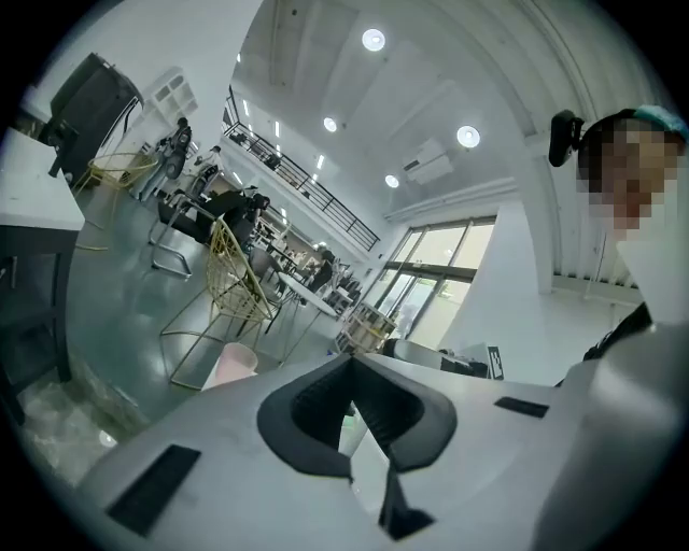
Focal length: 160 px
[request] Find the distance between the pink cup at x=230, y=366 and the camera.
[reply] approx. 0.25 metres
[request] How far is the spot at x=351, y=324 from me, looking through this camera?
[reply] approx. 2.64 metres
[request] Could you work out the distance between the spot at x=329, y=167 and the spot at x=331, y=135?
[reply] approx. 1.23 metres
[request] How far from the camera would you say the spot at x=436, y=192 is?
[reply] approx. 4.49 metres
[request] Can you tell how far the spot at x=331, y=135 is from the camera?
[reply] approx. 4.73 metres
